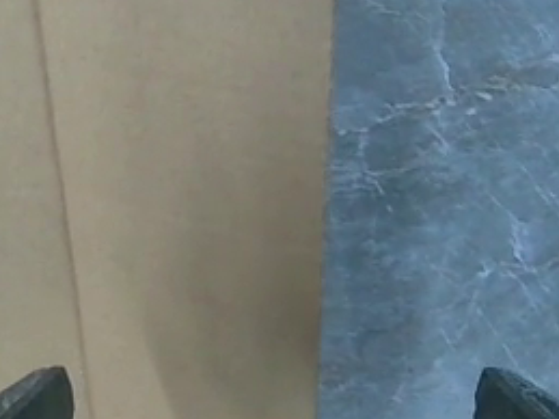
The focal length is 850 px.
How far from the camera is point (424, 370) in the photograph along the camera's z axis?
27.0cm

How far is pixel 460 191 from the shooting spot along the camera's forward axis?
0.282m

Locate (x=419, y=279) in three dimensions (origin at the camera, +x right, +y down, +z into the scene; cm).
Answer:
(4.6, 2.3, 27.6)

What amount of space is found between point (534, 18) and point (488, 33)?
1.7 cm

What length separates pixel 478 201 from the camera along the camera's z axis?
281 millimetres

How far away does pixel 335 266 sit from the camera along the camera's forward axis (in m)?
0.279

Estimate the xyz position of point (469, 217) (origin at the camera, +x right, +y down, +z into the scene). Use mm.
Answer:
(63, 3, 280)

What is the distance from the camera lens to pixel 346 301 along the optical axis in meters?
0.276

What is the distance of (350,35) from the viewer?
0.971ft

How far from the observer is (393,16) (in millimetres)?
297

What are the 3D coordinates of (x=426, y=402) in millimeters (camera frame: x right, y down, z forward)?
(47, 62, 268)

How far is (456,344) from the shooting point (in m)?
0.271

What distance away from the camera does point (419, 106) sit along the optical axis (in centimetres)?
28.9
